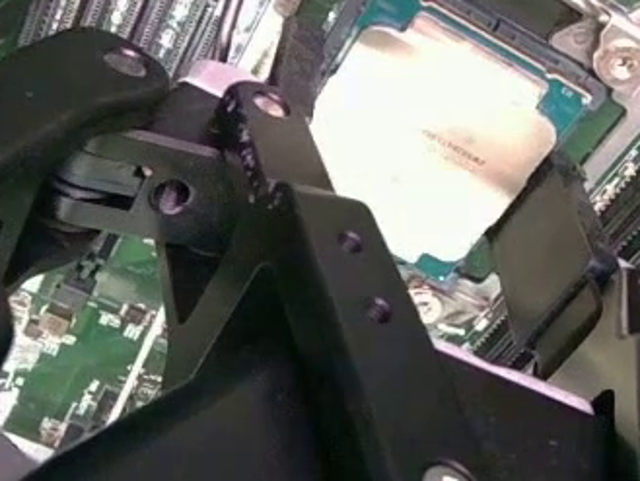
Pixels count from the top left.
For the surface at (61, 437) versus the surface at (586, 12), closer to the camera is the surface at (586, 12).
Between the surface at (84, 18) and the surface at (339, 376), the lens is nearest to the surface at (339, 376).
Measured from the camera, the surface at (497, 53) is 0.138 metres away.
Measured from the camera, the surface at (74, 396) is 0.219 metres away.
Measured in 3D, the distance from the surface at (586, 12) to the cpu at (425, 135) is 0.038 metres.
